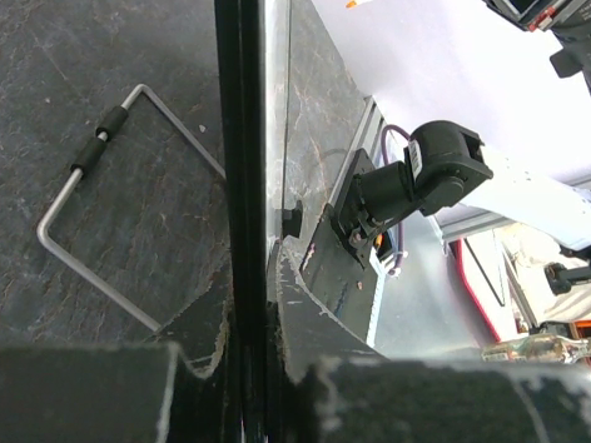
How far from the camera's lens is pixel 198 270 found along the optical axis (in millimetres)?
321

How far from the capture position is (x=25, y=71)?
248mm

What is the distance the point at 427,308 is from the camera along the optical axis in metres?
0.713

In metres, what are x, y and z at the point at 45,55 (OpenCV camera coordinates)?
(-0.142, -0.094, 0.263)

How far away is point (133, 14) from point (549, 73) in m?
0.656

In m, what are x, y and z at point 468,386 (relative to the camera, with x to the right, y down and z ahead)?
(0.011, 0.011, 0.033)

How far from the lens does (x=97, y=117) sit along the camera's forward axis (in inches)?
11.16

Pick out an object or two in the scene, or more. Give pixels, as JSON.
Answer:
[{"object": "wire stand", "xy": [89, 154]}]

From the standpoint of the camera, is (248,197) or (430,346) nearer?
(248,197)

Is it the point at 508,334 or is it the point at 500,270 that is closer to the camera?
the point at 508,334

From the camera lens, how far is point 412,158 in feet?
1.805

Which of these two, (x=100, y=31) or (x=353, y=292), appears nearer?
(x=100, y=31)

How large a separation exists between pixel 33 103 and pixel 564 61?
428 mm

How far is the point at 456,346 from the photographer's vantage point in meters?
0.777

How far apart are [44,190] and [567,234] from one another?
58.4 centimetres

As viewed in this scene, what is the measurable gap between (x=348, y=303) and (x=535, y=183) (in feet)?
0.849

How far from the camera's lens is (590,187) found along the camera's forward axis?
2.696ft

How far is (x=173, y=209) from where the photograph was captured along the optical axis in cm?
31.8
